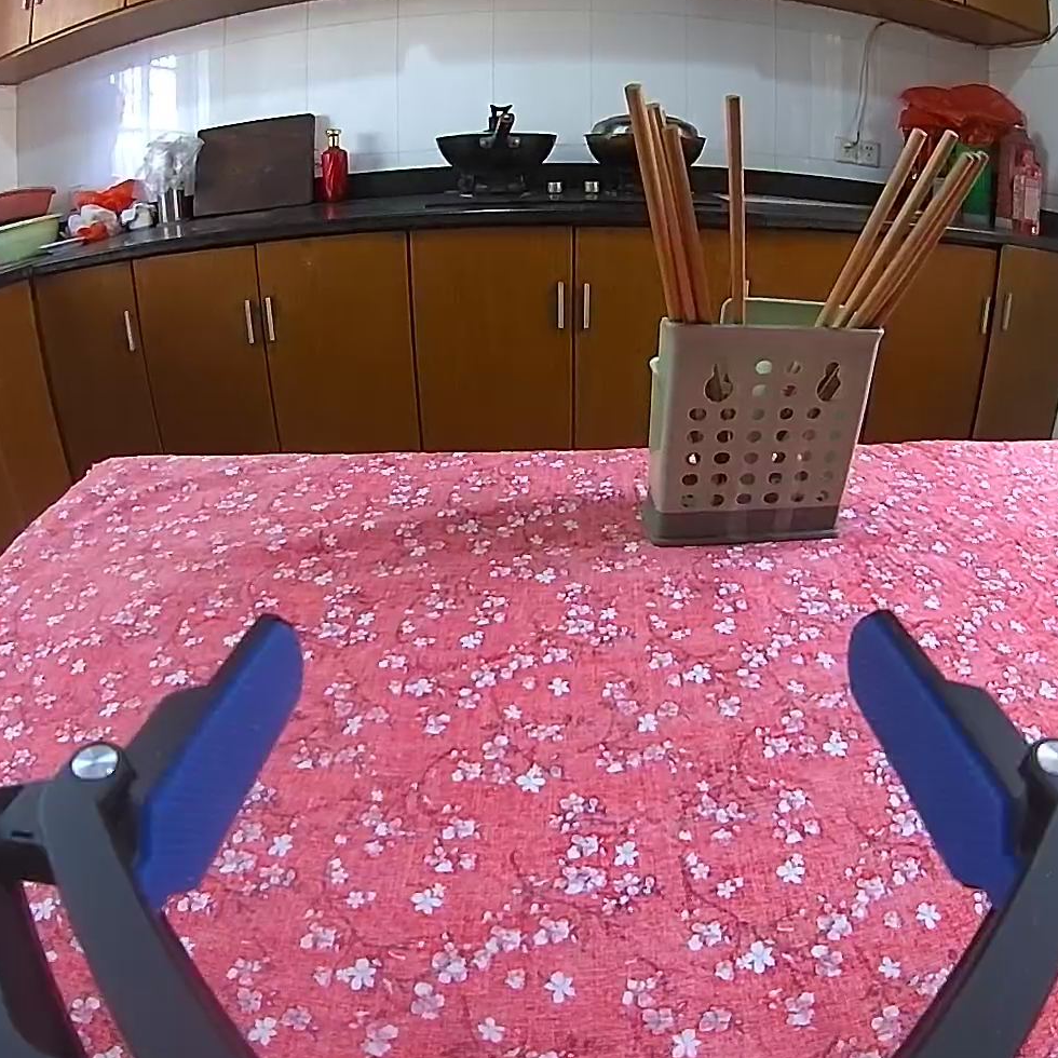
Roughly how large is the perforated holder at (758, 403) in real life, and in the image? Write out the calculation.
Actual span ~ 15.4 cm
Edges: (755, 541), (769, 300)
Span in pixels = sqrt((769 - 755)**2 + (541 - 300)**2) = 241 px
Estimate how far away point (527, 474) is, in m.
0.494
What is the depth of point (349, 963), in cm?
15.6
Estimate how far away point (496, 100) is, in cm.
182.6
